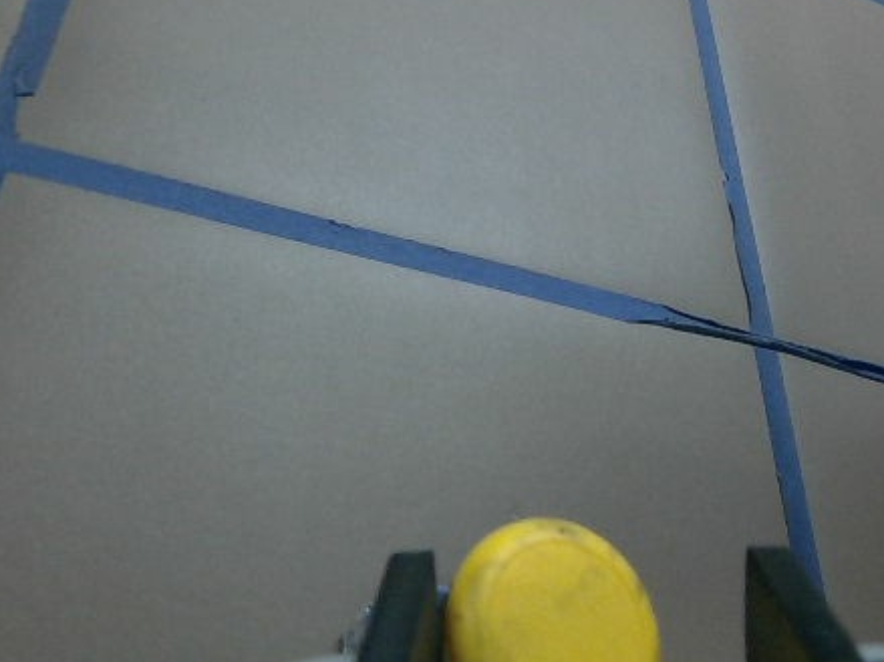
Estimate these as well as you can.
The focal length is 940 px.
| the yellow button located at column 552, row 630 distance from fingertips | 0.7 in |
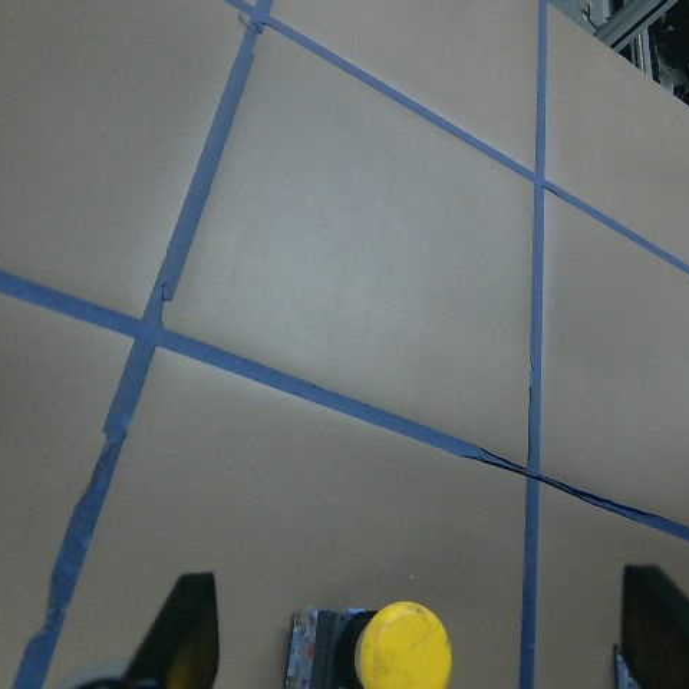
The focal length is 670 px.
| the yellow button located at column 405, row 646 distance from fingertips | 3.7 in |
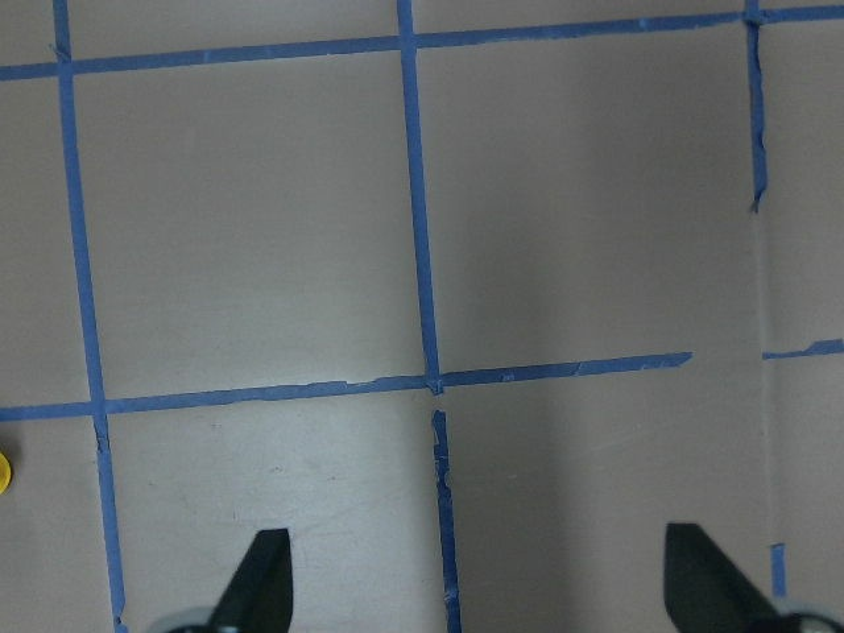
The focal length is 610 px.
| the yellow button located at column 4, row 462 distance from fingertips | 16.2 in |
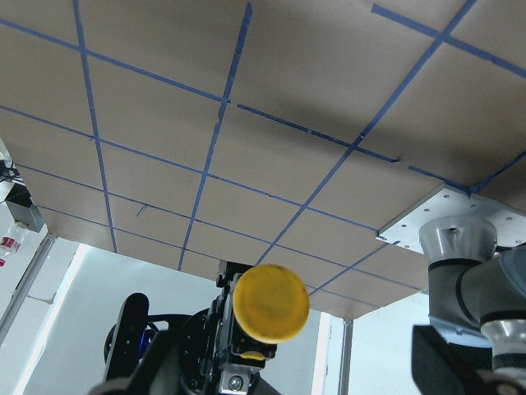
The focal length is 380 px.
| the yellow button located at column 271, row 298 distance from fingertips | 0.9 in |
